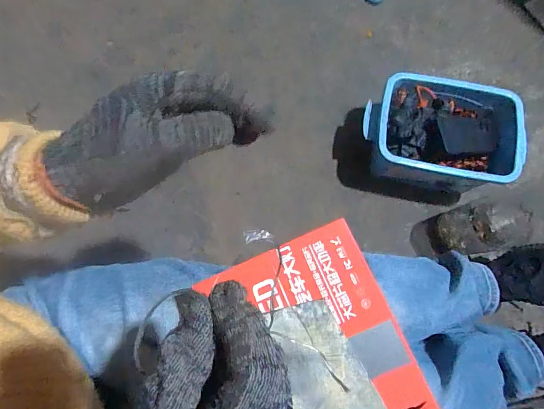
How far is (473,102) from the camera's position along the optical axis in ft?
2.292

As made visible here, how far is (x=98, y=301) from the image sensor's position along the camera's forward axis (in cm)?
38.9

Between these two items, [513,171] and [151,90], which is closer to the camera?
[151,90]

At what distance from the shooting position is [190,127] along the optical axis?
0.212 meters

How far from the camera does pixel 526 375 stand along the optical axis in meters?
0.531

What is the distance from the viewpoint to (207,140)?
21.4 cm

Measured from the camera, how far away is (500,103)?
0.688m

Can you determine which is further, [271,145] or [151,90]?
[271,145]

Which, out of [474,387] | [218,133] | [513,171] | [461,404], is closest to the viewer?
[218,133]

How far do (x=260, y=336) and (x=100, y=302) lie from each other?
297 millimetres

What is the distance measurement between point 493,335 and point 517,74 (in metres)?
0.631

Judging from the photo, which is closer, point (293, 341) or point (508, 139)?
point (293, 341)

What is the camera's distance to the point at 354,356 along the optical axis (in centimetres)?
27.9

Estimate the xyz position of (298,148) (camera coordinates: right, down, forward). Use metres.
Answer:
(0.060, -0.127, 0.807)

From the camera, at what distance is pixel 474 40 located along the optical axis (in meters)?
0.878

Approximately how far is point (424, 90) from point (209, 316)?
68.3cm

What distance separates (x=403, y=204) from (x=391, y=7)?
537 mm

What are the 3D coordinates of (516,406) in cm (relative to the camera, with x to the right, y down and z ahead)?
(45.7, 37.7, 66.1)

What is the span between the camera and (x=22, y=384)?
280mm

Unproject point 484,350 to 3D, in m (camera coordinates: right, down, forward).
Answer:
(0.300, 0.206, 0.501)

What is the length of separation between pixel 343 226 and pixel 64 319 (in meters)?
0.307

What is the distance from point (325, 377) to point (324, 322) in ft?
0.133

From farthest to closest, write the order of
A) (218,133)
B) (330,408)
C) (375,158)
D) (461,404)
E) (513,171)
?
(375,158) → (513,171) → (461,404) → (330,408) → (218,133)
